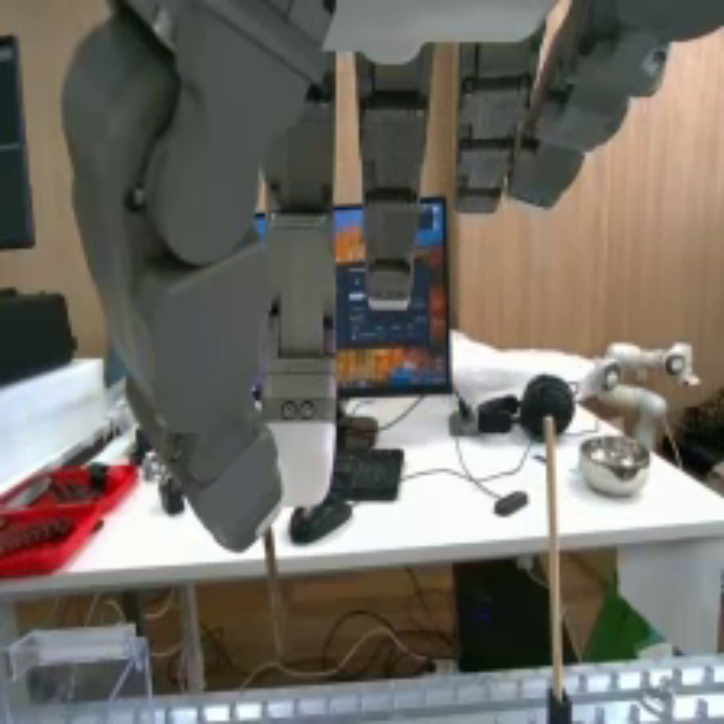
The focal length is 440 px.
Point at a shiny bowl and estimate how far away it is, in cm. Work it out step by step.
Pixel: (615, 467)
Edges: (614, 437), (614, 496)
Size in the image = 496 − 437 = 59 px
Actual size ≈ 9.6 cm
Distance from the camera = focal length × actual size / size in the image = 440 × 9.6 / 59 = 71.6 cm
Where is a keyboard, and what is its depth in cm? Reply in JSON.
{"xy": [360, 476], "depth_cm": 80.9}
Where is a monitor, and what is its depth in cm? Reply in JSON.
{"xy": [17, 211], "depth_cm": 90.0}
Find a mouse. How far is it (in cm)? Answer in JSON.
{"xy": [308, 525], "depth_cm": 65.6}
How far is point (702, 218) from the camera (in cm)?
255.5
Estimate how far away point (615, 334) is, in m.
2.584
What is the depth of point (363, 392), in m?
0.980
